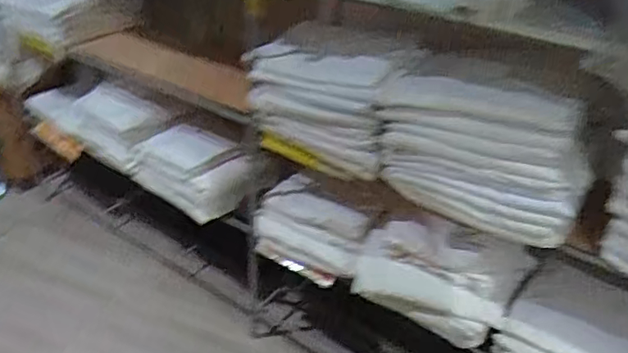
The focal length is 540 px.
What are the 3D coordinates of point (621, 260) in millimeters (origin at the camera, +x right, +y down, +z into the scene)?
(537, 146, 949)

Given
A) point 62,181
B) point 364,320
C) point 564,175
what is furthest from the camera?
point 62,181

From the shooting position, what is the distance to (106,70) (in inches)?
65.75

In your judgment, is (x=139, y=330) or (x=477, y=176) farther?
(x=139, y=330)

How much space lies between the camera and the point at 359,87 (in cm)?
116.3

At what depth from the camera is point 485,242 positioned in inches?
47.16

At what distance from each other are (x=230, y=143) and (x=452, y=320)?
0.894 meters

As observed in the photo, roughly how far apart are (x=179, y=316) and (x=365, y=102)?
111.9 centimetres

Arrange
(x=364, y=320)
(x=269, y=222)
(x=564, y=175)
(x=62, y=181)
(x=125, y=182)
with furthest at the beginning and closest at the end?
(x=62, y=181), (x=125, y=182), (x=364, y=320), (x=269, y=222), (x=564, y=175)

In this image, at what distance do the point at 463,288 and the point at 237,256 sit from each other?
0.906 metres

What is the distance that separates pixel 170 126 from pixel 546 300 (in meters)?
1.187

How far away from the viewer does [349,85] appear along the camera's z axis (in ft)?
3.834

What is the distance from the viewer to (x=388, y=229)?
52.44 inches

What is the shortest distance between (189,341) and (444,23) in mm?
1221

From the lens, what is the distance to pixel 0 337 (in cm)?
164.4

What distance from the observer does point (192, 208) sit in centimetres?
162.5

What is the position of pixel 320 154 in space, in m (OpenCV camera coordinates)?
(0.016, -0.051, 1.255)

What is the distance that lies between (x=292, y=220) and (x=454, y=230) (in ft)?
1.370

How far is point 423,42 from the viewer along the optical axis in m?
1.130

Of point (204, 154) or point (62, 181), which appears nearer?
point (204, 154)

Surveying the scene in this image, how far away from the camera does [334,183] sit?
1498 mm

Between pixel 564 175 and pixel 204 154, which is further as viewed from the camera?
pixel 204 154

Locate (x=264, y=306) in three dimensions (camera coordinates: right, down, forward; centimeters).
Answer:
(-16.9, 44.5, 185.6)
